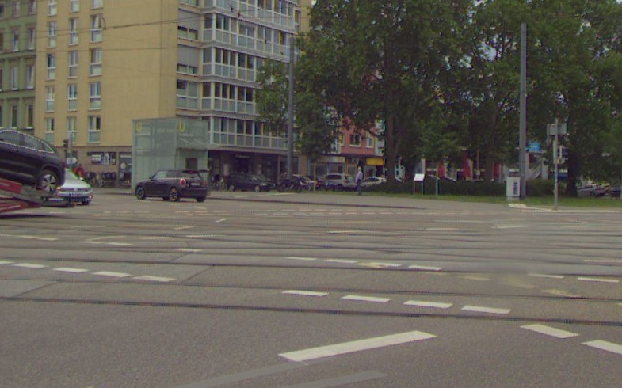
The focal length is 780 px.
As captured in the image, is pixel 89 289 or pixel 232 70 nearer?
pixel 89 289

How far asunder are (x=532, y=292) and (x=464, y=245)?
5.27 metres

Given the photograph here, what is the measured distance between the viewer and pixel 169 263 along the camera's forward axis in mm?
10577

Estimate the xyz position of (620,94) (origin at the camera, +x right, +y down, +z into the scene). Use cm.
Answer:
(2359, -728, 5920)

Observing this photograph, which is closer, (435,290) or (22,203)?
(435,290)

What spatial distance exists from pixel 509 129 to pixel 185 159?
24561 millimetres

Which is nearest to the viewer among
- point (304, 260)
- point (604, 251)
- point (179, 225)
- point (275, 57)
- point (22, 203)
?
point (304, 260)

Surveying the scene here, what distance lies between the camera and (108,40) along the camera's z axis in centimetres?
6295

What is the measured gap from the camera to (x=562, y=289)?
8.86 metres

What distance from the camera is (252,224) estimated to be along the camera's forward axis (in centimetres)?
1810

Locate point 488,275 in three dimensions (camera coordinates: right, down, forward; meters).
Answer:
(2.24, 1.00, 9.92)

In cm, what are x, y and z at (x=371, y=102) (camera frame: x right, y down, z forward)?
(453, -663, 5850)

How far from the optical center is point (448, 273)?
9.99 m

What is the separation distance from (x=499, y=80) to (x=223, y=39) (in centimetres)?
2310

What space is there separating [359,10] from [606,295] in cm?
5050

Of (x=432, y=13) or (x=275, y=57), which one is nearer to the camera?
(x=432, y=13)

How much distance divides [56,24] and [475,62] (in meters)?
35.6

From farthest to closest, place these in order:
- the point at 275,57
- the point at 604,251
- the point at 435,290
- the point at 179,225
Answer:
the point at 275,57 → the point at 179,225 → the point at 604,251 → the point at 435,290

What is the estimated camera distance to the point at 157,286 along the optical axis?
27.7 ft

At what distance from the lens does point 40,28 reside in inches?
2672

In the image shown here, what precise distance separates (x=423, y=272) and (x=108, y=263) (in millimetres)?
4138

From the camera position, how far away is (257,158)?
70.6 m

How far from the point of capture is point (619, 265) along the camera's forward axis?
11.3 meters
